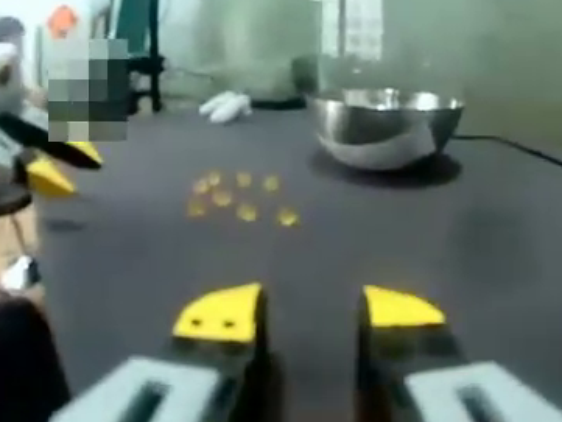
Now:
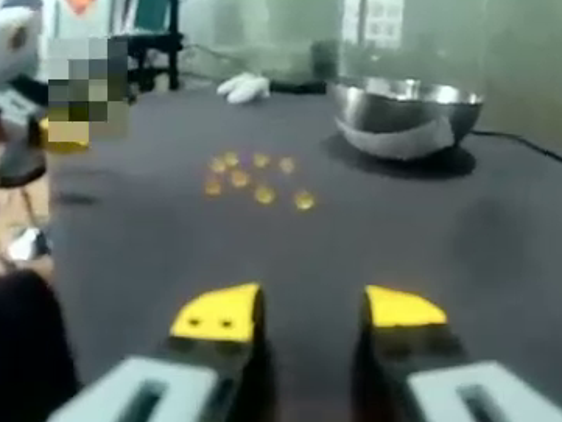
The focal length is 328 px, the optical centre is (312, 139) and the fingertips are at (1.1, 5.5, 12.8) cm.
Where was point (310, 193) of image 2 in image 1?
[291, 209]
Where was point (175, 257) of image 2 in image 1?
[162, 278]
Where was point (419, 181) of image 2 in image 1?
[404, 189]
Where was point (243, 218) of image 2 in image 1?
[230, 236]
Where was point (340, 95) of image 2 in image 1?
[319, 109]
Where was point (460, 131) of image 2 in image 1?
[441, 137]
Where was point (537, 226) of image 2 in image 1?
[527, 226]
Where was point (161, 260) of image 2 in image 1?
[148, 281]
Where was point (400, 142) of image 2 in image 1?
[382, 152]
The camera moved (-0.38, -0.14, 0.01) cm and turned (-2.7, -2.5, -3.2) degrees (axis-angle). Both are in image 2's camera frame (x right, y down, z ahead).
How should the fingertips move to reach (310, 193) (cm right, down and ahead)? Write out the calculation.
In image 1: (291, 209)
Lens distortion: small
Without the rotation = (291, 209) rotated by (2.7, 2.5, 3.2) degrees = (302, 192)
Shift in x = 302 - 310 = -8 px, too small to triangulate
Depth ≈ 30.8 cm
Right of the camera = (x - centre x) × depth / focal length = (310 - 312) × 30.8 / 328 = -0.2 cm
Down from the camera = (y - centre y) × depth / focal length = (193 - 139) × 30.8 / 328 = 5.1 cm
Offset = (right, down, depth) - fingertips = (-0.2, 5.1, 30.8) - (1.1, 5.5, 12.8) = (-1.3, -0.4, 18.0) cm
If I closed now, would that point be between the fingertips? no
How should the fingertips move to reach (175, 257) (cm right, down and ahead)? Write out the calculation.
In image 1: (162, 278)
Lens distortion: too large to triangulate
Depth ≈ 19.6 cm
Right of the camera ≈ -9.2 cm
Down from the camera ≈ 7.9 cm
Offset = (right, down, depth) - fingertips = (-9.2, 7.9, 19.6) - (1.1, 5.5, 12.8) = (-10.3, 2.4, 6.8) cm
If I closed now, would that point be between the fingertips? no
